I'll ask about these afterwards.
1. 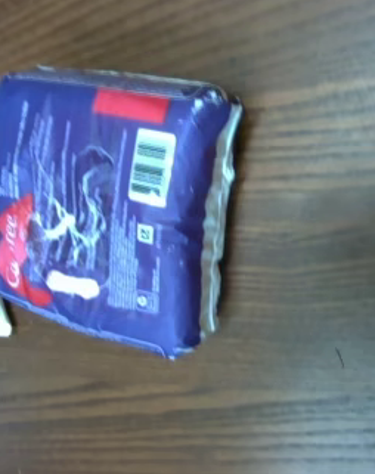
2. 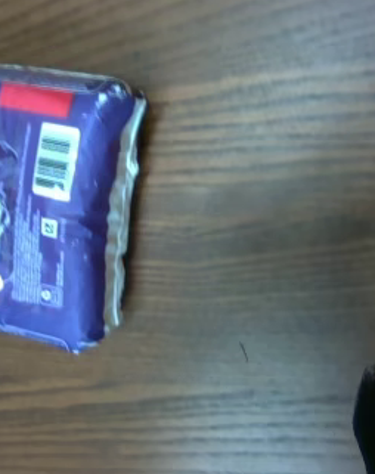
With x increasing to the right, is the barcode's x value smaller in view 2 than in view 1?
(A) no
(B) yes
B
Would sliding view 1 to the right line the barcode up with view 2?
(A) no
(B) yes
A
